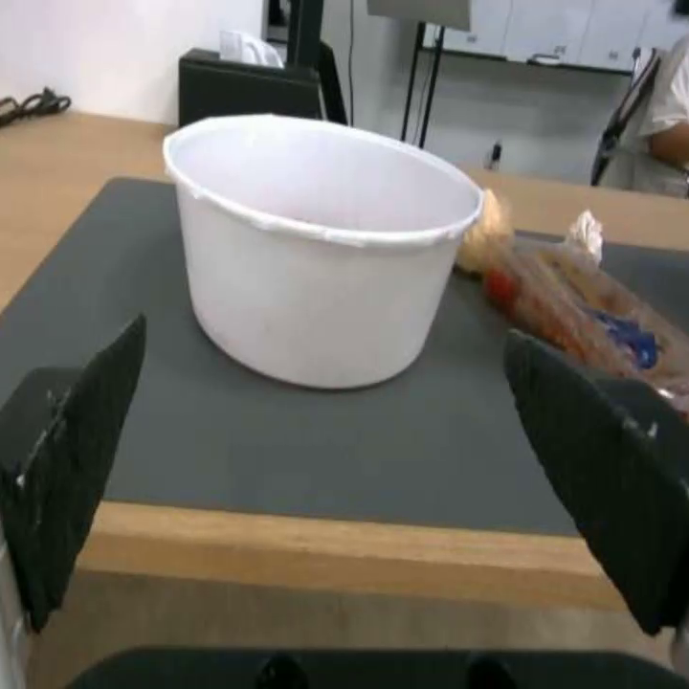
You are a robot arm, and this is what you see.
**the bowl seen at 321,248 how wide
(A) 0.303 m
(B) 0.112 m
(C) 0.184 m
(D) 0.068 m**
(C) 0.184 m

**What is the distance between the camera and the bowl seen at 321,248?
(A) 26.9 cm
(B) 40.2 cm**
(A) 26.9 cm

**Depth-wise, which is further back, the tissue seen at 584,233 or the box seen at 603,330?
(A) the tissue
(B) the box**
(A) the tissue

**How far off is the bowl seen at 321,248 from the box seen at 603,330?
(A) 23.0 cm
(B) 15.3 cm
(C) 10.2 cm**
(A) 23.0 cm

